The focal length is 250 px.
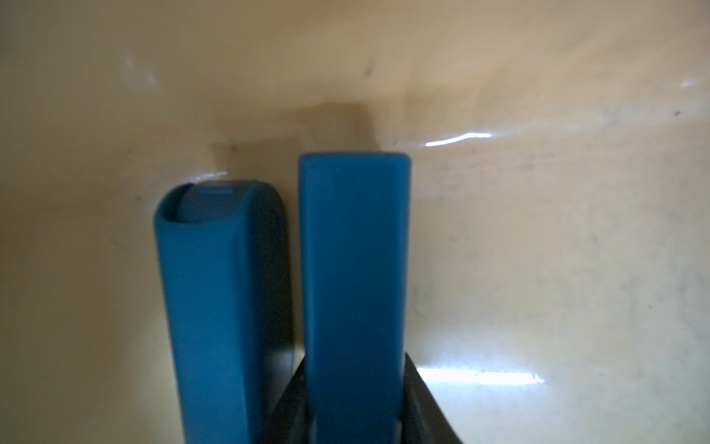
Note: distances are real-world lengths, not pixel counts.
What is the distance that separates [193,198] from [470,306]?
99 mm

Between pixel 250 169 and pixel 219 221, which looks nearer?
pixel 219 221

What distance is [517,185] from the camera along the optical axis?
82 millimetres

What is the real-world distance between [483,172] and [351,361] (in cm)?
6.8

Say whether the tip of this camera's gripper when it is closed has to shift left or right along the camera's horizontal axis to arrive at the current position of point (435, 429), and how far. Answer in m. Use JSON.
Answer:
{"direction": "right", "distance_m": 0.019}

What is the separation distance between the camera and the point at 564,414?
97 millimetres

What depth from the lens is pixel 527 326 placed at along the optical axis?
0.092 meters

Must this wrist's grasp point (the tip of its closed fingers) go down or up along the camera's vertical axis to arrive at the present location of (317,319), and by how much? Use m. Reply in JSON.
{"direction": "up", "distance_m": 0.027}

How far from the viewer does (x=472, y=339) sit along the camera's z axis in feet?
0.310

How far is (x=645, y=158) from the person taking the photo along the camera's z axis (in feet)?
0.253

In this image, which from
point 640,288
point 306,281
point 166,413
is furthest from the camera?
point 166,413

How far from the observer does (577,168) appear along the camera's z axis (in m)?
0.079

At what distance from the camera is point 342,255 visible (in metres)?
0.060

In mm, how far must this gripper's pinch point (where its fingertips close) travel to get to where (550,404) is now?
78

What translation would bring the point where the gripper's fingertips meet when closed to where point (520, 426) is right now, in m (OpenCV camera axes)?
(0.067, 0.027, 0.004)

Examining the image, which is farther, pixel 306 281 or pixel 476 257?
pixel 476 257

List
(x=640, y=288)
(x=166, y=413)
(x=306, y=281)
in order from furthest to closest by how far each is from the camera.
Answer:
(x=166, y=413) → (x=640, y=288) → (x=306, y=281)

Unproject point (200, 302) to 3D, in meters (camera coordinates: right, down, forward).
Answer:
(-0.042, 0.021, 0.068)

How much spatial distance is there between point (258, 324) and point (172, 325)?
0.024m

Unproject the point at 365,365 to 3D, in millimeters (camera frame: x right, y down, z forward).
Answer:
(3, 35, 64)

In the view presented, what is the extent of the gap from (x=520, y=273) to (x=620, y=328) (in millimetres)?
41

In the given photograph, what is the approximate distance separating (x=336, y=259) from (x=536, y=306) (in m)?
0.079

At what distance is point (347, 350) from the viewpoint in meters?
0.064

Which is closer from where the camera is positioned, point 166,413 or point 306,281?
point 306,281

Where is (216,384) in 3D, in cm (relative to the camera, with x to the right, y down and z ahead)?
(-4.0, 4.4, 7.2)

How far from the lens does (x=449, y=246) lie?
8.9 cm

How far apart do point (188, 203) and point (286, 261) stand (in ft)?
0.116
